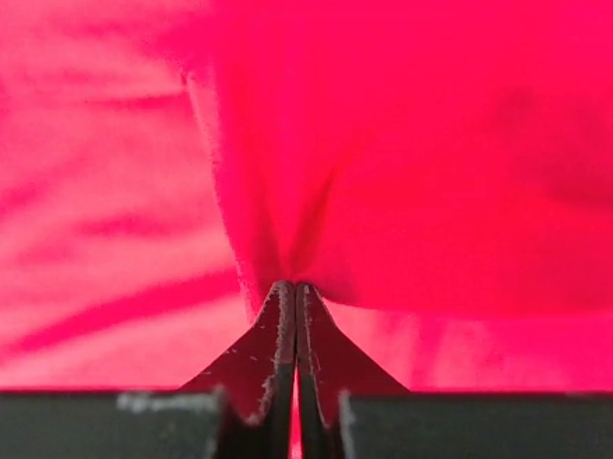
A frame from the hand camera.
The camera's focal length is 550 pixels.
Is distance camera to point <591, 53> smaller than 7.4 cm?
No
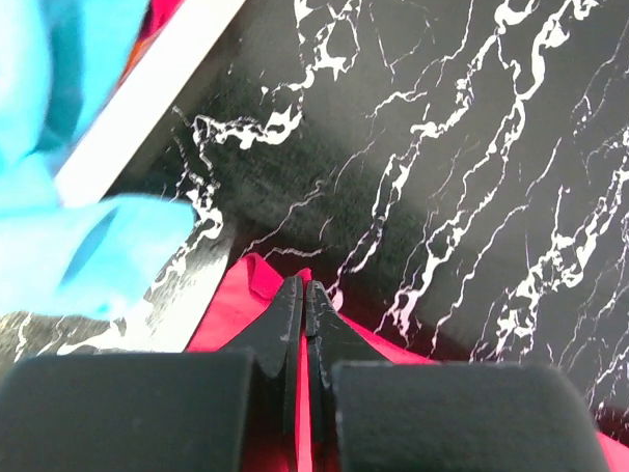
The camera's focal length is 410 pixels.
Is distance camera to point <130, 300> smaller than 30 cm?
Yes
